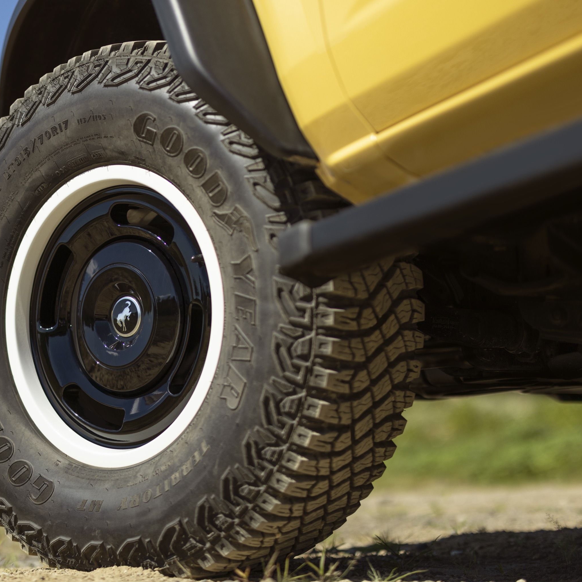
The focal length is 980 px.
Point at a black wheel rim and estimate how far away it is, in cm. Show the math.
Pixel: (120, 317)
Opposite edges: (112, 445), (128, 185)
Size in pixels = √((128 - 112)² + (445 - 185)²) = 260 px
Physical size ≈ 41.3 cm
Distance from the camera = focal length × physical size / size in pixels = 980 × 41.3 / 260 = 155.7 cm
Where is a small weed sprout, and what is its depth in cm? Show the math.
Pixel: (388, 576)
Opposite edges: (367, 576), (426, 571)
Size in pixels = √((426 - 367)² + (576 - 571)²) = 59 px
Physical size ≈ 8.9 cm
Distance from the camera = focal length × physical size / size in pixels = 980 × 8.9 / 59 = 147.8 cm
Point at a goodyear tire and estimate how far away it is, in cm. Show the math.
Pixel: (158, 333)
Opposite edges: (25, 93), (282, 555)
Size in pixels = √((282 - 25)² + (555 - 93)²) = 529 px
Physical size ≈ 79.7 cm
Distance from the camera = focal length × physical size / size in pixels = 980 × 79.7 / 529 = 147.6 cm
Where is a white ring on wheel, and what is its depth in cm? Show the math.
Pixel: (23, 311)
Opposite edges: (90, 465), (108, 167)
Size in pixels = √((108 - 90)² + (465 - 167)²) = 299 px
Physical size ≈ 47.6 cm
Distance from the camera = focal length × physical size / size in pixels = 980 × 47.6 / 299 = 156.0 cm
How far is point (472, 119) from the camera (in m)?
1.175
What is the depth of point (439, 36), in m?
1.160
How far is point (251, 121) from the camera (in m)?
1.256
